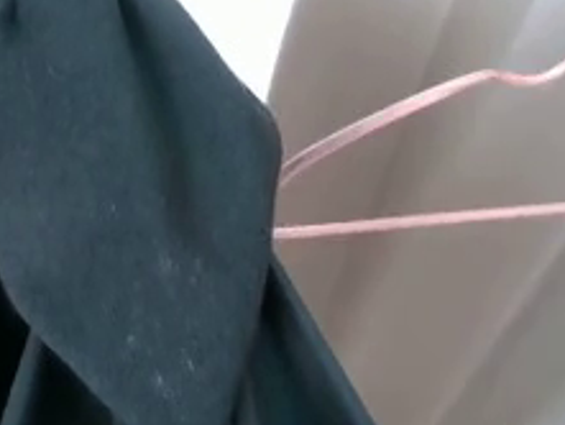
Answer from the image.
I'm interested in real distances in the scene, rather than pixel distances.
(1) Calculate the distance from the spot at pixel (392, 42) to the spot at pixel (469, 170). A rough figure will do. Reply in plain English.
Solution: The distance separating the spot at pixel (392, 42) and the spot at pixel (469, 170) is roughly 13 centimetres.
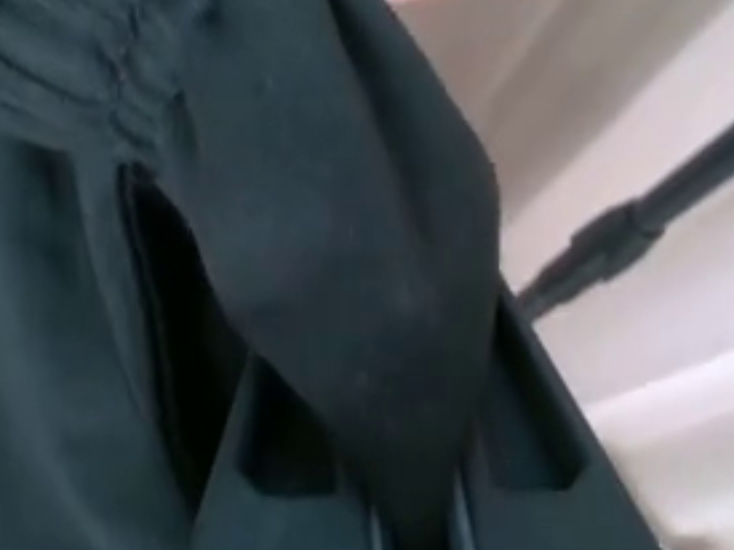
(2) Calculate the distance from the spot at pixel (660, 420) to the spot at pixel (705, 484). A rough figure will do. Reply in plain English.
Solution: The distance separating the spot at pixel (660, 420) and the spot at pixel (705, 484) is roughly 9 centimetres.
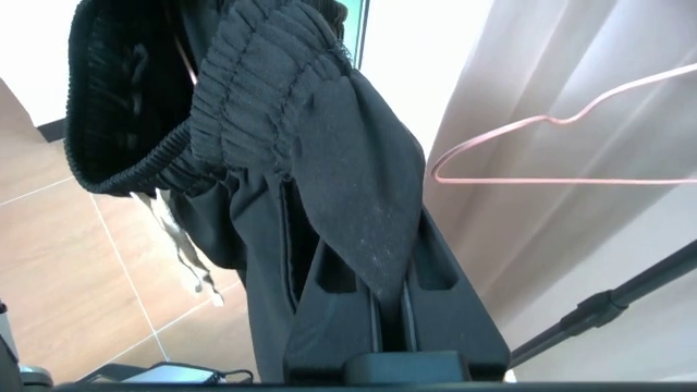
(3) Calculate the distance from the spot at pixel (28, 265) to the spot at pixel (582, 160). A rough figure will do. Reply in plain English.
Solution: The distance separating the spot at pixel (28, 265) and the spot at pixel (582, 160) is roughly 165 centimetres.
